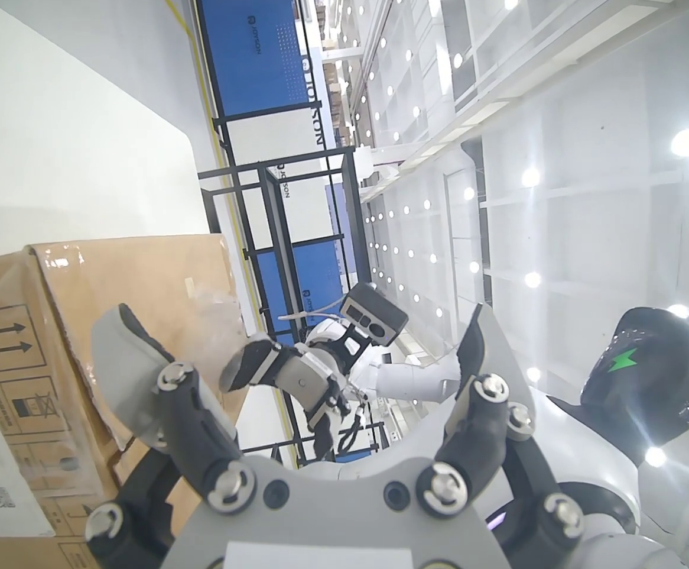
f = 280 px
Between the spot at pixel (538, 265) and the box seen at (65, 344), which is nearer the lens?
A. the box seen at (65, 344)
B. the spot at pixel (538, 265)
Answer: A
Quick one: depth of the spot at pixel (437, 335)?
A. 5.87 metres
B. 21.95 metres
C. 3.04 metres
D. 11.35 metres
Answer: A
Find the distance between the spot at pixel (588, 327) and the camera.
A. 3.84 metres
B. 7.14 metres
Answer: A
Which one is closer to the lens, the spot at pixel (75, 300) or the spot at pixel (626, 298), in this image?
A. the spot at pixel (626, 298)
B. the spot at pixel (75, 300)
Answer: B
What distance separates the spot at pixel (649, 255) from the camera?
A. 1.49 metres
B. 3.05 metres
C. 0.36 metres
D. 0.73 metres
Answer: B
Checking: how far is the spot at pixel (247, 54) from my camera right now?
A. 8.90 metres
B. 2.87 metres
C. 5.06 metres
Answer: B
